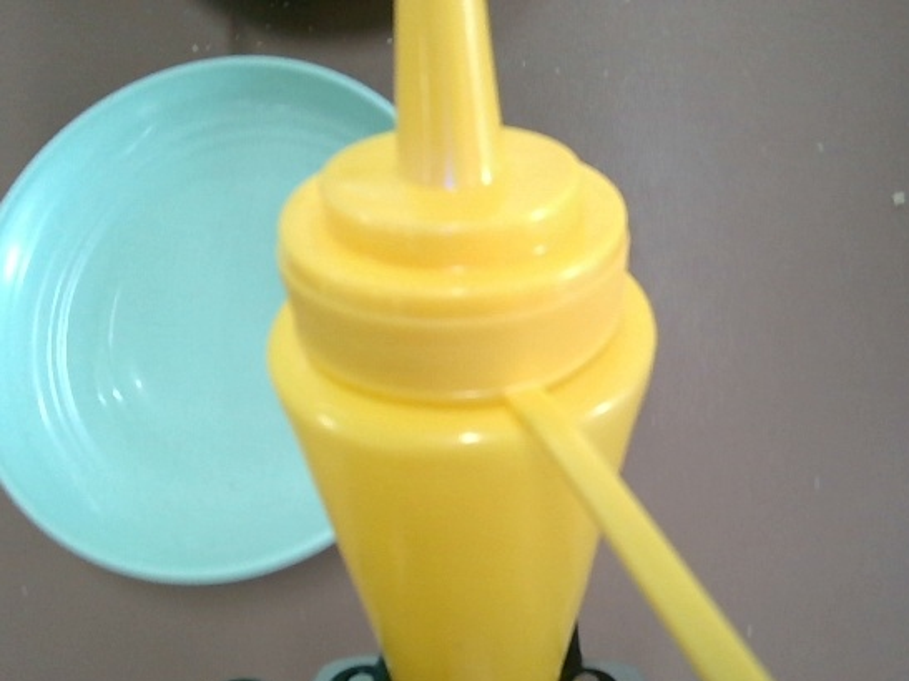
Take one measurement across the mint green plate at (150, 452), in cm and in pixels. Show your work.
True span ≈ 19.6 cm
Opposite edges: (136, 576), (212, 60)
Span in pixels = √((212 − 136)² + (576 − 60)²) = 522 px
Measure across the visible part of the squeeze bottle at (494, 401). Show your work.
True span ≈ 4.0 cm
Opposite edges: (275, 383), (636, 413)
Span in pixels = √((636 − 275)² + (413 − 383)²) = 362 px
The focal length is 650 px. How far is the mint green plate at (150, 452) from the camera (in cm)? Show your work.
Distance = focal length × true span / span in pixels = 650 × 19.6 / 522 = 24.4 cm
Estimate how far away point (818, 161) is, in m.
0.25
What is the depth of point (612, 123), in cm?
25.8
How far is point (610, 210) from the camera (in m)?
0.07
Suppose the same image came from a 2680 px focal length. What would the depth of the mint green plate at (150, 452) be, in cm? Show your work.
Distance = focal length × true span / span in pixels = 2680 × 19.6 / 522 = 100.6 cm
